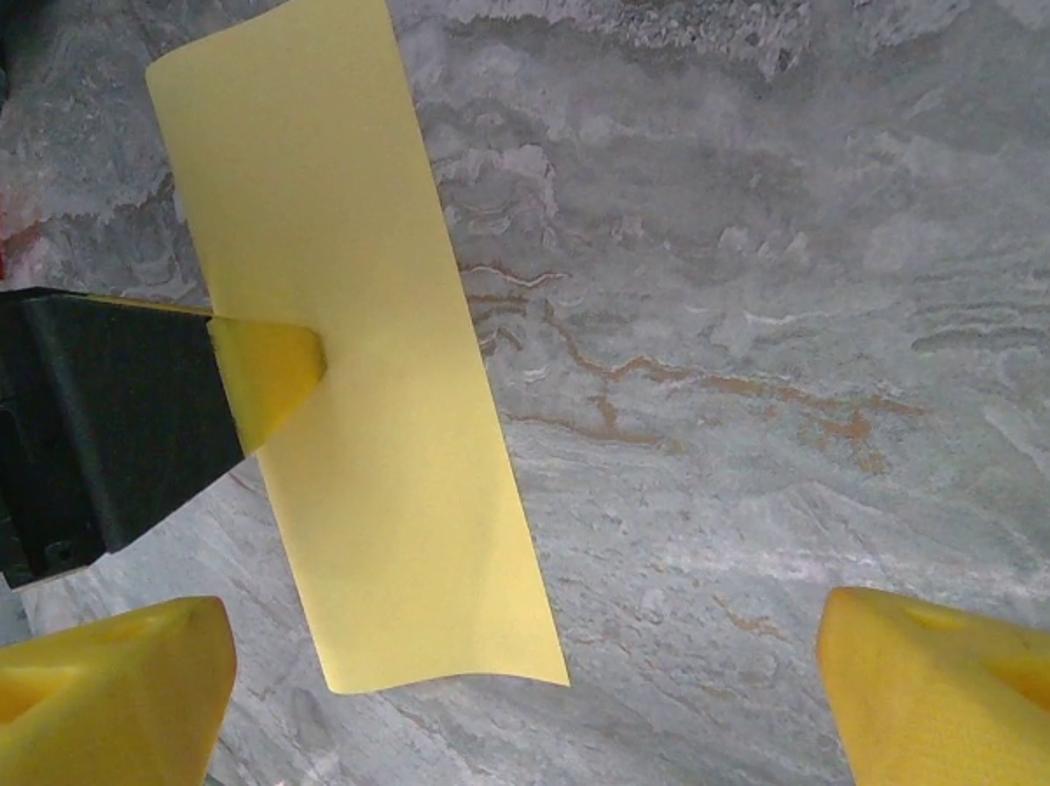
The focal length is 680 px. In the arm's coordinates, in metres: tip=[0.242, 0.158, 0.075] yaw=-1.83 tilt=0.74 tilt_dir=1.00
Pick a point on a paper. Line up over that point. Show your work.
Paper: at (285, 114)
Going straight down, the gripper lands at: (724, 485)
Gap right in the picture ≈ -0.140 m
Gap up in the picture ≈ 0.085 m
Picture right, in the arm's axes = (cos(yaw), sin(yaw)) = (cos(-1.83), sin(-1.83)) = (-0.256, -0.967)
Picture up, in the arm's axes = (-sin(yaw), cos(yaw)) = (0.967, -0.256)
Move = gap right * picture right + gap up * picture up = -0.140 * (-0.256, -0.967) + 0.085 * (0.967, -0.256) = (0.118, 0.114) m
Goal = tip + move = (0.242, 0.158) + (0.118, 0.114) = (0.360, 0.272) m
Length of the move = sqrt(0.118^2 + 0.114^2) = 0.164 m
Lined up before moving (within 0.02 m)? 0.164 >= 0.02, so no
